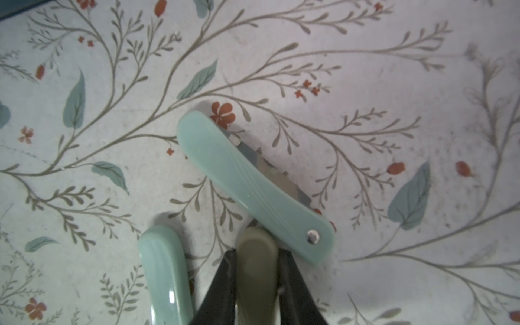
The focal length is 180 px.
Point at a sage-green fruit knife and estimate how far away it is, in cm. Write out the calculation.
Location: (259, 187)
Edges: (180, 119), (330, 250)
Span in the image = sqrt((330 - 180)^2 + (250 - 119)^2) = 199 px
Actual span: about 10.1 cm
Depth = focal length * actual span / span in the image = 180 * 10.1 / 199 = 9.1 cm
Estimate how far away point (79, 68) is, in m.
0.111
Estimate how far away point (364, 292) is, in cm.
9.6
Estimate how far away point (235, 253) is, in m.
0.091
